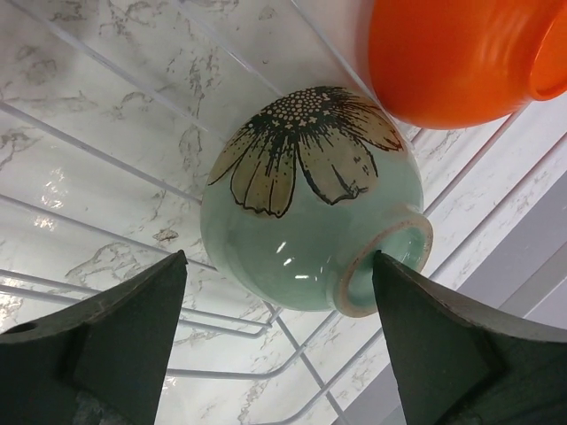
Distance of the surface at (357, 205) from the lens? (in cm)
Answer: Roughly 13.1cm
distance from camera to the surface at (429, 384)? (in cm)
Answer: Roughly 9.2cm
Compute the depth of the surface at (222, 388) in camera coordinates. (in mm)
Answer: Roughly 299mm
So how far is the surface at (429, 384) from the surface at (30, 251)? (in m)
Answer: Roughly 0.174m
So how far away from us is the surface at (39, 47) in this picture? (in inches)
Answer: Roughly 4.8in
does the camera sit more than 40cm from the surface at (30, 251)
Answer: No
